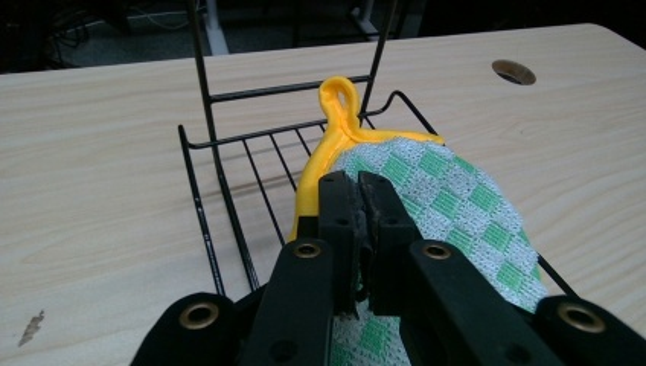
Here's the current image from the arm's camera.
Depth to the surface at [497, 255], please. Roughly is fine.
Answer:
It's roughly 5 inches from the lens.
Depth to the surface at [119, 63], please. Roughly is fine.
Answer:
It's roughly 53 inches from the lens.
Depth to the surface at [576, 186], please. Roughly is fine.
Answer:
It's roughly 10 inches from the lens.
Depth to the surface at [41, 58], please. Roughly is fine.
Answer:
It's roughly 45 inches from the lens.
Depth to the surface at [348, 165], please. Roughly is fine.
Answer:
It's roughly 5 inches from the lens.
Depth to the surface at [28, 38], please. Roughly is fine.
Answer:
It's roughly 46 inches from the lens.
